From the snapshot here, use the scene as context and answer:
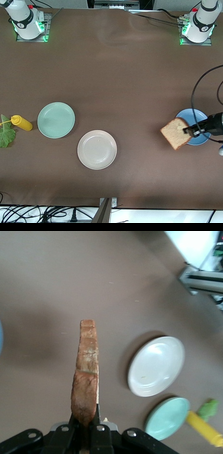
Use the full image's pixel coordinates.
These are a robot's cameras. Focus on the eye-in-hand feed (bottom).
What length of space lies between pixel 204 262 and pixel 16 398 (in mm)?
582

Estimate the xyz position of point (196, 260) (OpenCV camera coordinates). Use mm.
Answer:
(219, -212, 493)

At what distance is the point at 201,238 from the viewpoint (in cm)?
47.1

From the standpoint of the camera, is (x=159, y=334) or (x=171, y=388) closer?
(x=159, y=334)

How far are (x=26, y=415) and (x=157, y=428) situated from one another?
511 mm

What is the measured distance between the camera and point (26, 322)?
0.350 m

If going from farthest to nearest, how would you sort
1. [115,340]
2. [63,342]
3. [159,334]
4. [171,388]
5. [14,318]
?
[171,388] > [159,334] > [115,340] > [63,342] > [14,318]

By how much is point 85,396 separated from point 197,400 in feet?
2.714

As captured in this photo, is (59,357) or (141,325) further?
(141,325)

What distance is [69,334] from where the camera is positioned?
406 millimetres

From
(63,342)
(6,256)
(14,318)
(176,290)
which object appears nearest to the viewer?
(6,256)

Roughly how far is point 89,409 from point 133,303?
1.212 ft

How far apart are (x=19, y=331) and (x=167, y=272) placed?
374mm

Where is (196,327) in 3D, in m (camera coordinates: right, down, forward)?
(0.276, -0.048, 0.620)

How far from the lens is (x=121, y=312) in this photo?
17.78 inches

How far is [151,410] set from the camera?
678mm

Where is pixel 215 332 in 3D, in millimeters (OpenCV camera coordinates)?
(368, -34, 684)

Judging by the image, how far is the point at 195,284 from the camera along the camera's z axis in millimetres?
472

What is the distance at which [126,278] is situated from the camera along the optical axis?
423 millimetres

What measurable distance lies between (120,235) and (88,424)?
0.374 metres

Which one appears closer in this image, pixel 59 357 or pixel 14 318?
pixel 14 318

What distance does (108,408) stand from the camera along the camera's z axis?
0.562 m

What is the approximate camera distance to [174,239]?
0.439m
